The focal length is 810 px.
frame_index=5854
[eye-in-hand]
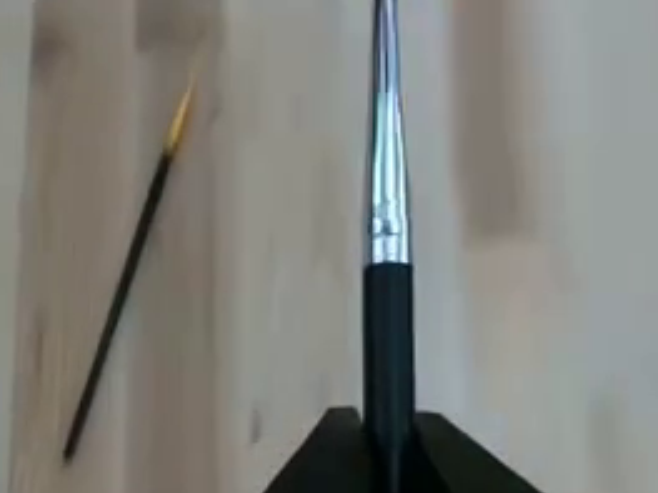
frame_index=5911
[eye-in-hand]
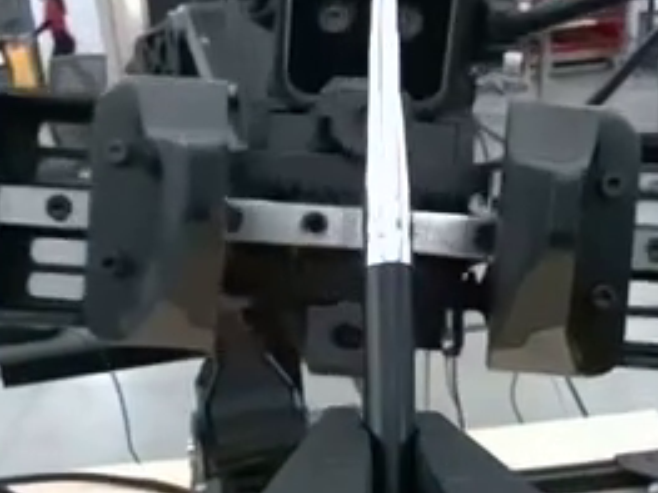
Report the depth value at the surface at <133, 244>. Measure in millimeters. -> 175 millimeters.
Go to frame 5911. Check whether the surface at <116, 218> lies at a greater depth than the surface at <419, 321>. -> No.
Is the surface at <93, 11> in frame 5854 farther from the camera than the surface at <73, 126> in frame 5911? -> Yes.
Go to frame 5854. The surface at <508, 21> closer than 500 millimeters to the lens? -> Yes.
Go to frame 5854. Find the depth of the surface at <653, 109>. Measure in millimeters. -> 345 millimeters.
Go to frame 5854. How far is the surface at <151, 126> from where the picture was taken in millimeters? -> 336 millimeters.
